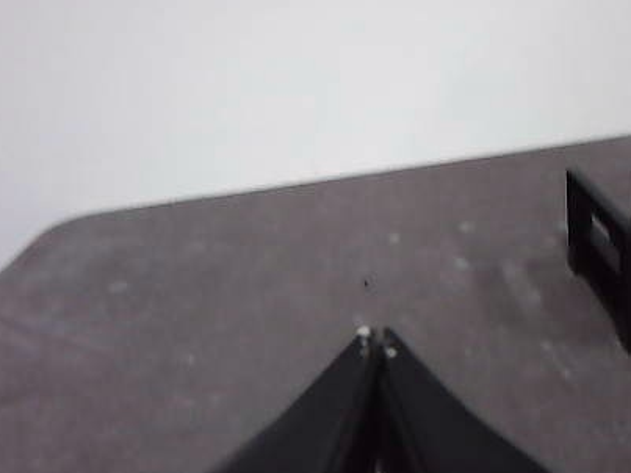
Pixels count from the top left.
<question>Depth to the spot at (85, 224), please. Answer in m. Tell me briefly.</question>
<answer>In this image, the depth of the spot at (85, 224) is roughly 0.797 m.</answer>
<question>How much distance separates the camera from the spot at (223, 456)? Answer in m. Tell me briefly.</question>
<answer>The camera is separated from the spot at (223, 456) by 0.394 m.</answer>
<question>Determine whether the spot at (581, 194) is positioned farther from the camera than the spot at (97, 190). Answer yes or no.</question>
<answer>No</answer>
<question>Find the distance between the spot at (547, 425) and the spot at (97, 190). Answer in m. Tell me briefly.</question>
<answer>The spot at (547, 425) and the spot at (97, 190) are 0.599 m apart.</answer>
